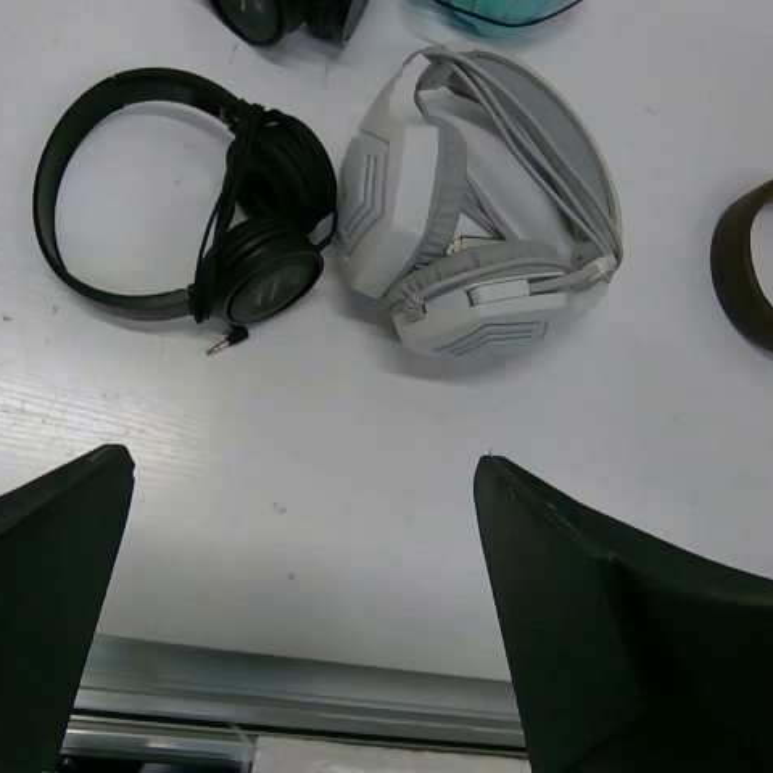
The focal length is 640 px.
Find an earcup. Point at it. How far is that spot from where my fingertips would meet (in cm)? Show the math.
Where the fingertips would meet: at (299, 463), depth ≈ 14.9 cm
Earcup: at (451, 165), depth ≈ 34.3 cm
Ahead = object depth - fingertip depth = 34.3 - 14.9 = 19.4 cm
Right of the fingertips ≈ 7.5 cm
Down from the fingertips ≈ -14.0 cm
Total distance = √(ahead² + right² + down²) = √(19.4² + 7.5² + (-14.0)²) = 25.1 cm
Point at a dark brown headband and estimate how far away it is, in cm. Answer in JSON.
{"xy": [749, 310], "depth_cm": 48.0}
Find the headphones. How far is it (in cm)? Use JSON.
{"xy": [466, 297], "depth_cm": 33.1}
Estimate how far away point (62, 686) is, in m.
0.11
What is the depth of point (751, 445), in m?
0.48
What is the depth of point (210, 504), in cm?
36.9
